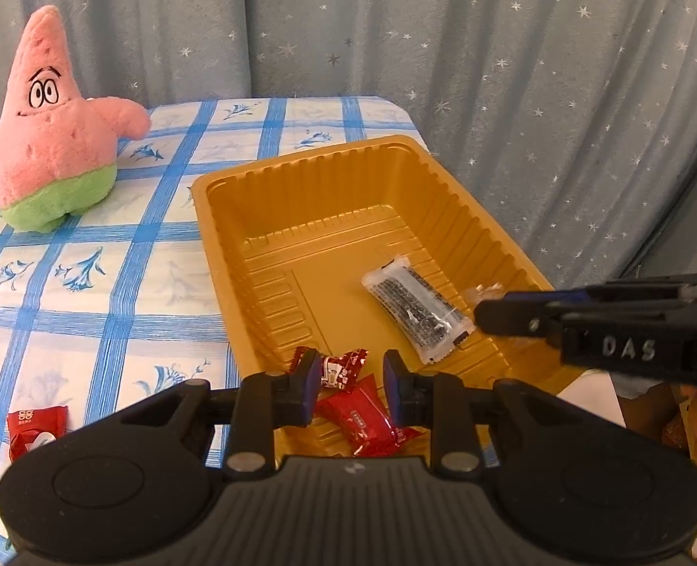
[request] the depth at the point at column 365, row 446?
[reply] I'd estimate 199 mm.
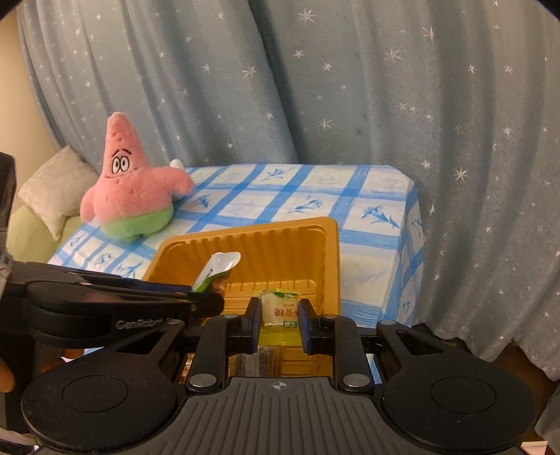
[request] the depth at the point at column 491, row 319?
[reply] I'd estimate 615 mm.
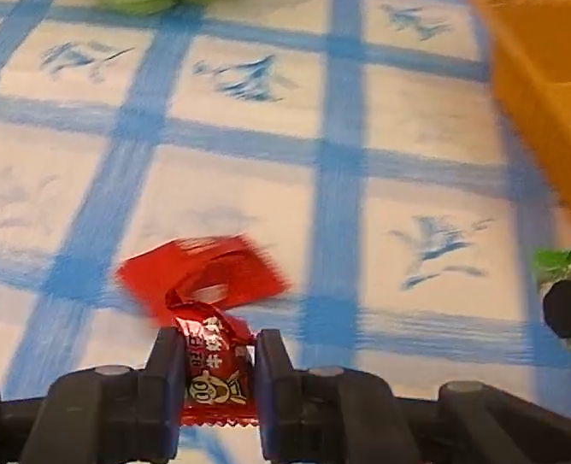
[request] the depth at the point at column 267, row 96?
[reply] I'd estimate 392 mm.
